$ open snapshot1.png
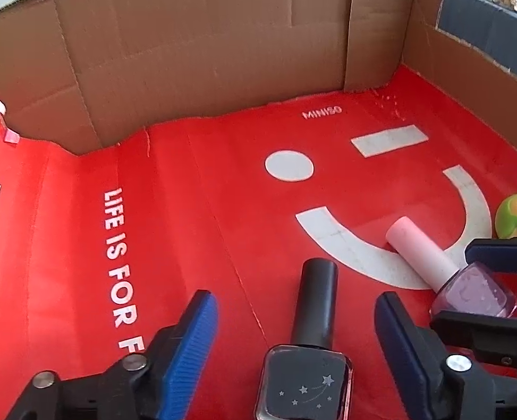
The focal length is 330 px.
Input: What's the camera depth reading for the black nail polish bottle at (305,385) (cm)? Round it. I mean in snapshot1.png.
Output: 10
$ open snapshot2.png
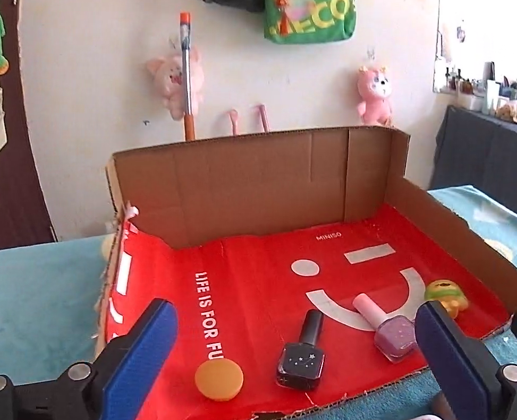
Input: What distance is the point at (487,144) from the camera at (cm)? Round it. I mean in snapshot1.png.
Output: 20
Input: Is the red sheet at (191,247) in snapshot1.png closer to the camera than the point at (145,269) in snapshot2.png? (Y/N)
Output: Y.
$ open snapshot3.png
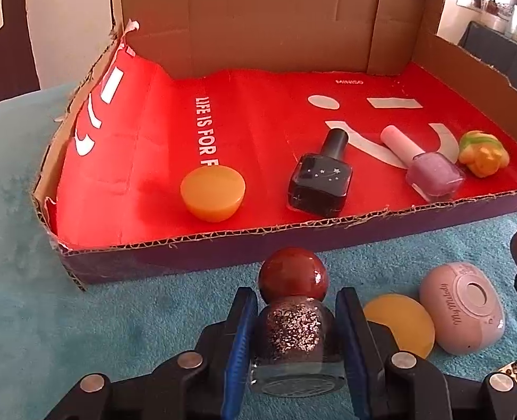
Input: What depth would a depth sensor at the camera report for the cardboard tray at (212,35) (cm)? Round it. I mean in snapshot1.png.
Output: 21
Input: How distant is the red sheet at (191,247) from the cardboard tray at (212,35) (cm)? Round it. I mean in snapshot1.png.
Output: 15
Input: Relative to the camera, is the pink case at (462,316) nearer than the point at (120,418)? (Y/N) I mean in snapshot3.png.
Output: N.
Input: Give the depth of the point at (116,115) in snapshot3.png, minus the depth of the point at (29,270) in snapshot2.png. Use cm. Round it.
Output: -15
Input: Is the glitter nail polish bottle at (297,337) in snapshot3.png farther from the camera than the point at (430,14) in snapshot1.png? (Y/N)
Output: N.
